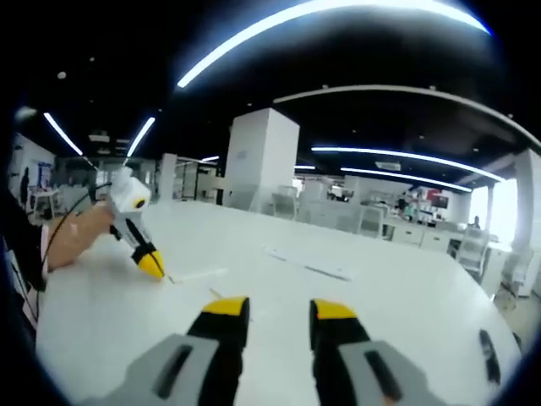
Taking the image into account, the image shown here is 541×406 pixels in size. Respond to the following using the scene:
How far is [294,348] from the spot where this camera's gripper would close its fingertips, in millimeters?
106

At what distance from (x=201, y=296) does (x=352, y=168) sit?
5635 mm

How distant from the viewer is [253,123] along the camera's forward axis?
9.316 feet

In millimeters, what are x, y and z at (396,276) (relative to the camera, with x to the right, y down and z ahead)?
(307, 154, 363)

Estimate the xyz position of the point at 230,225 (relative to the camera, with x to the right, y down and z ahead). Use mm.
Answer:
(-211, 41, 785)

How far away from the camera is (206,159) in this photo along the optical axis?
5.212 m

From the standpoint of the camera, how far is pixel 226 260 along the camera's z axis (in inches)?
15.85

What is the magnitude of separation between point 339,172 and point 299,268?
5.022 metres

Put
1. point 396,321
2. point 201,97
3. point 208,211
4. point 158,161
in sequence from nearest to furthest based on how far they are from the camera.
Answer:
point 396,321 < point 208,211 < point 201,97 < point 158,161

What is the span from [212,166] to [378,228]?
194.10 inches

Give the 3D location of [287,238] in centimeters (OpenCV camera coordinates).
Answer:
(4.1, 8.3, 67.6)

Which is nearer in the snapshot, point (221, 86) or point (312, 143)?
point (221, 86)

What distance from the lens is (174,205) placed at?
1.213 meters

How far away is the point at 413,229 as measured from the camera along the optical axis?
1.613 m

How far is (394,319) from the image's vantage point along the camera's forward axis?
204 millimetres

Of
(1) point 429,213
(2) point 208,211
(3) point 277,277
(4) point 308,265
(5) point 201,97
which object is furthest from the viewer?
(1) point 429,213

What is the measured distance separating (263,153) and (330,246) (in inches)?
93.90

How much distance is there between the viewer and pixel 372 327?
0.638 feet

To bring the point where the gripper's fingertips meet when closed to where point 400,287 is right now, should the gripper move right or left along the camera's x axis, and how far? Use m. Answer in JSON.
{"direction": "right", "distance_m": 0.266}

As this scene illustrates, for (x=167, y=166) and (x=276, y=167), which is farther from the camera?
(x=167, y=166)

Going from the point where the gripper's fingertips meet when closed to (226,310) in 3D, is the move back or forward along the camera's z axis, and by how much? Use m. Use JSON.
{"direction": "back", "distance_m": 0.042}

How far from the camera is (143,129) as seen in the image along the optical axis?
2962mm

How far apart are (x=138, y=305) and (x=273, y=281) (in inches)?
9.87

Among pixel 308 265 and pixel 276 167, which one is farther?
pixel 276 167

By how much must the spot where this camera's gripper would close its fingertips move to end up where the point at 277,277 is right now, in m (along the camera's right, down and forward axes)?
(-0.010, 0.069, 0.223)

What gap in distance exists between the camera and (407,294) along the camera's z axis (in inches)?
10.66

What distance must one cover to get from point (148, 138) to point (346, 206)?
5.351 meters
